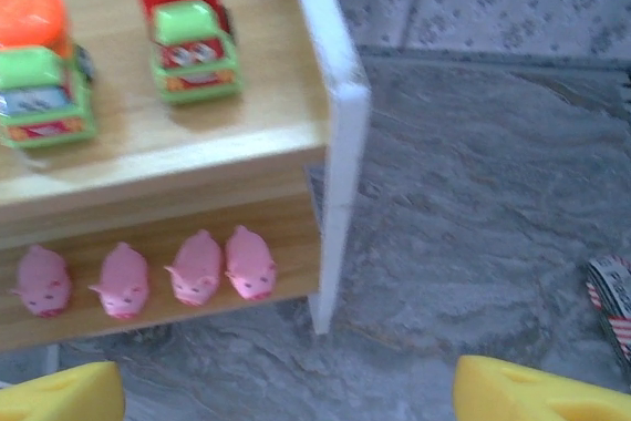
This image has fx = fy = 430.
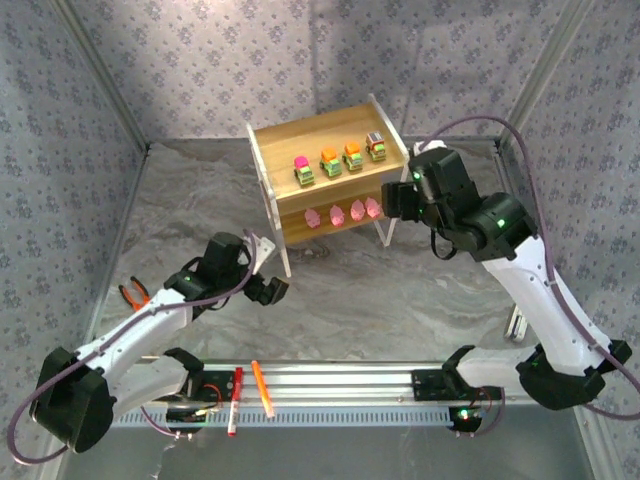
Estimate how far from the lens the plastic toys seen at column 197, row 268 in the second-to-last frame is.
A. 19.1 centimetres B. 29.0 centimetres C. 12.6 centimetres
B.
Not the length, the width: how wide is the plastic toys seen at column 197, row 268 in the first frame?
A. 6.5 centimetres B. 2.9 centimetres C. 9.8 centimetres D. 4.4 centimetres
D.
